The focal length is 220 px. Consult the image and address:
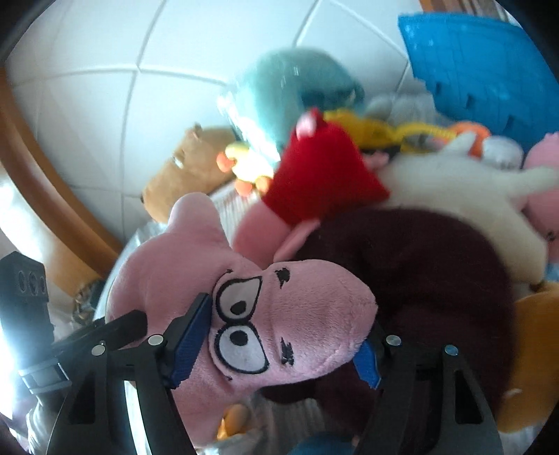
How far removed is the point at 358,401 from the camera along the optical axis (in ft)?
0.35

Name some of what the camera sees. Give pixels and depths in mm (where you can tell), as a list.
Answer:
- dark maroon plush (402,280)
- white plush (454,196): 136 mm
- red plush (321,175): 176 mm

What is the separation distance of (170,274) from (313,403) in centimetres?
18.1

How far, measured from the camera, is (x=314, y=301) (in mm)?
89

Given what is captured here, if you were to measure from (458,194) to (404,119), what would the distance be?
12.6 cm

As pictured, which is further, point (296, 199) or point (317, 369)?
point (296, 199)

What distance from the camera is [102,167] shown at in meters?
0.51

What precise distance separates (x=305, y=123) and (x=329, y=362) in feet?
0.58

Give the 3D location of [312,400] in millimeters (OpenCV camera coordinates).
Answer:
(38, 162, 170)

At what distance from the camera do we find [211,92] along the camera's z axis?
0.49 m

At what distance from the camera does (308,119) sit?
6.66 inches

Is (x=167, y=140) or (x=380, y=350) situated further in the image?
(x=167, y=140)

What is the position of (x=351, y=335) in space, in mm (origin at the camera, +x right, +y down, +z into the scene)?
(31, 39, 78)

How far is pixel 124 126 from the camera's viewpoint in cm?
46.7

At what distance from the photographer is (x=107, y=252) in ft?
1.96

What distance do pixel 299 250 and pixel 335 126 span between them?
114 mm

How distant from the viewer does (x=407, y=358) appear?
0.06 metres

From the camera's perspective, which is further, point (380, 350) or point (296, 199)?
point (296, 199)
